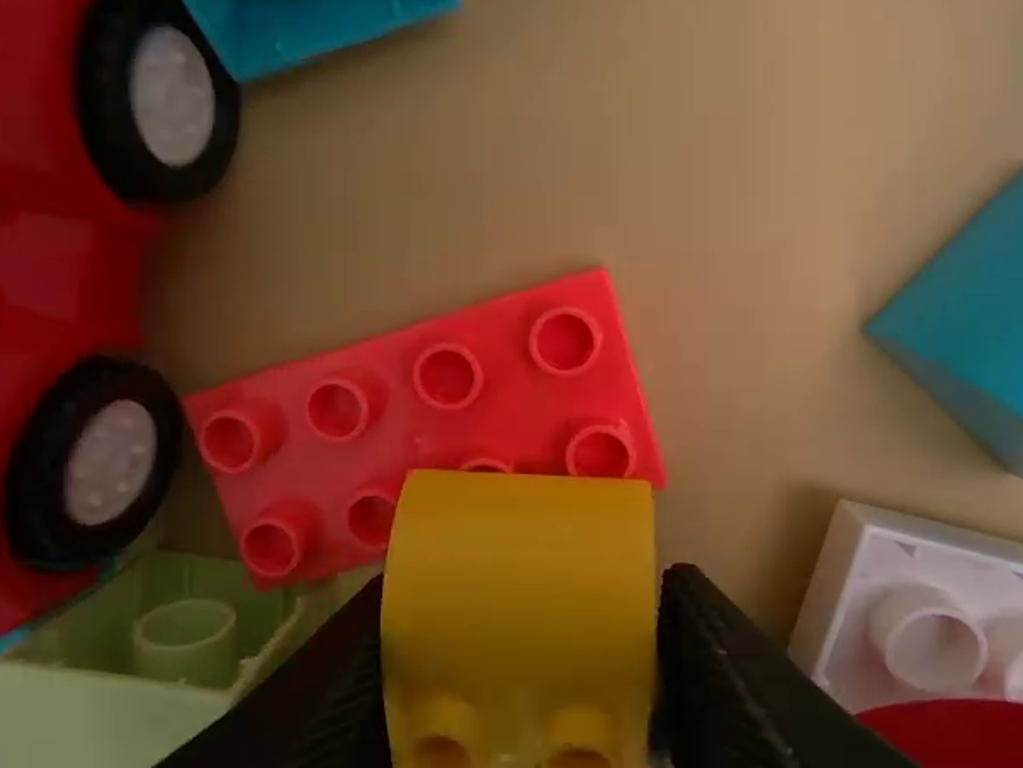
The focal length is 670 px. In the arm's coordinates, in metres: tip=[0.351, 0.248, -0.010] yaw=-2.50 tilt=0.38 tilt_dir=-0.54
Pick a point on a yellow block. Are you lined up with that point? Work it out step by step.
Yellow block: pixel (520, 590)
Where the gripper would land: (536, 607)
Gap right in the picture ≈ 0.001 m
Gap up in the picture ≈ 0.010 m
Picture right, in the arm's axes = (cos(yaw), sin(yaw)) = (cos(-2.50), sin(-2.50)) = (-0.801, -0.598)
Picture up, in the arm's axes = (-sin(yaw), cos(yaw)) = (0.598, -0.801)
Move = gap right · picture right + gap up · picture up = 0.001 · (-0.801, -0.598) + 0.010 · (0.598, -0.801) = (0.005, -0.009) m
New position = tip + move = (0.351, 0.248) + (0.005, -0.009) = (0.356, 0.239) m
Length of the move = √(0.005² + (-0.009)²) = 0.010 m
Lined up (within 0.02 m)? 0.010 < 0.02, so yes
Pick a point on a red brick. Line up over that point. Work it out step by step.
Red brick: pixel (446, 374)
Where the gripper would land: (536, 607)
Gap right in the picture ≈ -0.011 m
Gap up in the picture ≈ 0.033 m
Picture right, in the arm's axes = (cos(yaw), sin(yaw)) = (cos(-2.50), sin(-2.50)) = (-0.801, -0.598)
Picture up, in the arm's axes = (-sin(yaw), cos(yaw)) = (0.598, -0.801)
Move = gap right · picture right + gap up · picture up = -0.011 · (-0.801, -0.598) + 0.033 · (0.598, -0.801) = (0.029, -0.020) m
New position = tip + move = (0.351, 0.248) + (0.029, -0.020) = (0.380, 0.228) m
Length of the move = √(0.029² + (-0.020)²) = 0.035 m
Lined up before the move (within 0.02 m)? 0.035 ≥ 0.02, so no
